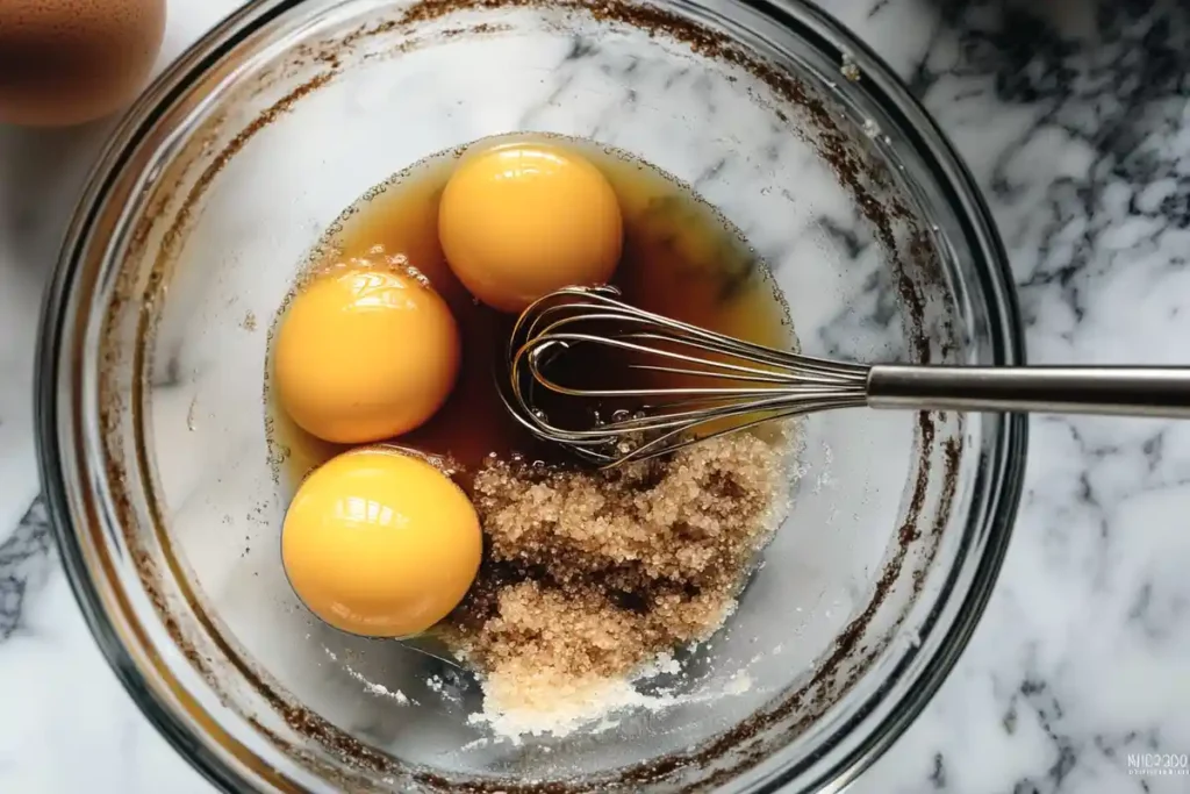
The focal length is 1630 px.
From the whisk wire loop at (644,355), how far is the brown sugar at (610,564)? about 5.1 cm
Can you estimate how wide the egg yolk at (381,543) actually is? about 4.3 cm
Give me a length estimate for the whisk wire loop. about 8.2 cm
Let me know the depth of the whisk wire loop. about 38.4 cm
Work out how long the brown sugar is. about 8.5 cm
